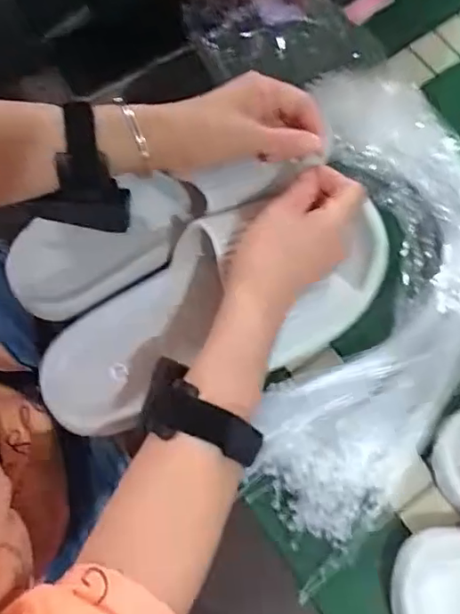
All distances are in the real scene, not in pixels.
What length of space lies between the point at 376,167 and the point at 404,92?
67 millimetres

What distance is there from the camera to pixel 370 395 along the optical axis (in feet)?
1.361

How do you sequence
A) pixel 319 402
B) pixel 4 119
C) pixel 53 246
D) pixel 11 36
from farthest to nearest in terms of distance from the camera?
1. pixel 11 36
2. pixel 53 246
3. pixel 319 402
4. pixel 4 119

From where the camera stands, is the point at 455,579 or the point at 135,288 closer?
the point at 455,579

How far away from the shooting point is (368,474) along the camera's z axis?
0.399 meters

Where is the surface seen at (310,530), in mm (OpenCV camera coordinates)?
(57, 157, 404)

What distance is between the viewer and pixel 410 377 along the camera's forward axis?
0.413 metres

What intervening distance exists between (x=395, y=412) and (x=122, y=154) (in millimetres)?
266

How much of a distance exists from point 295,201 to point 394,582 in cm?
26.3

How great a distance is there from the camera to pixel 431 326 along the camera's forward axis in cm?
41.1

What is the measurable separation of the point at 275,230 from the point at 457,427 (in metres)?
0.190

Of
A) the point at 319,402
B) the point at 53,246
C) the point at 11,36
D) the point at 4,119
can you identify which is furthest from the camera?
the point at 11,36

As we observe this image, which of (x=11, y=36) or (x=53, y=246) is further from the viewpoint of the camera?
(x=11, y=36)

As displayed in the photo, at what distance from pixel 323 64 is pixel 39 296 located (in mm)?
337

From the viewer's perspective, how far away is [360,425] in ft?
1.345

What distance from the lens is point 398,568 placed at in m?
0.385

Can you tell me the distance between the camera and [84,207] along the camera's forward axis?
1.413 feet

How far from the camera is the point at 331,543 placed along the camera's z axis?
40.0 centimetres

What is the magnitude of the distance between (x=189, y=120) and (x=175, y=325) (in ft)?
0.495

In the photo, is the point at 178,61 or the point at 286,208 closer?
the point at 286,208

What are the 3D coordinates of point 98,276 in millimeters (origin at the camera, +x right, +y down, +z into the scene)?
(-104, -24, 453)

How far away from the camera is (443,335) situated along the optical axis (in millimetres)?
409

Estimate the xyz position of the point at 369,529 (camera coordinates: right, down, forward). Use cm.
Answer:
(9.7, 15.4, 39.9)
